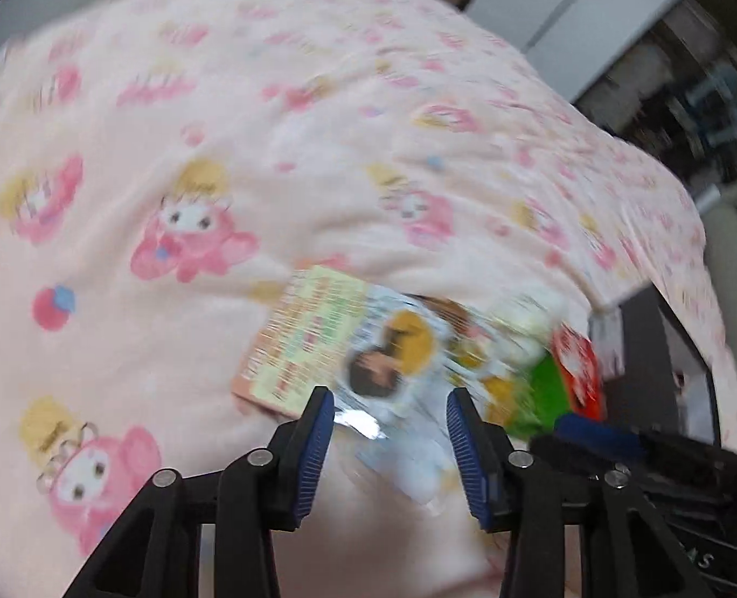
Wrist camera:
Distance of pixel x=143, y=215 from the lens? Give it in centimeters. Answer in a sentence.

The depth of pixel x=143, y=215 is 18.5 centimeters.

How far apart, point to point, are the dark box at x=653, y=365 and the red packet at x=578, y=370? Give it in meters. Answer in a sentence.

As the crow flies, the dark box at x=653, y=365 to the red packet at x=578, y=370 is 0.090 meters.

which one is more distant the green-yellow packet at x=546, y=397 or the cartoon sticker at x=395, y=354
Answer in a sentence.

Comparing the green-yellow packet at x=546, y=397 with the cartoon sticker at x=395, y=354, the object at greater depth is the green-yellow packet.

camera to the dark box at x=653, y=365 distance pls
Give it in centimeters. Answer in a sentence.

The dark box at x=653, y=365 is at a depth of 24.6 centimeters.

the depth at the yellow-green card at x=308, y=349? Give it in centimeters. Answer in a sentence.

In camera coordinates, the yellow-green card at x=308, y=349 has a depth of 19.7 centimeters.

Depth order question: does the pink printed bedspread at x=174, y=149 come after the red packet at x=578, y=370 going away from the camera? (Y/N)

N.

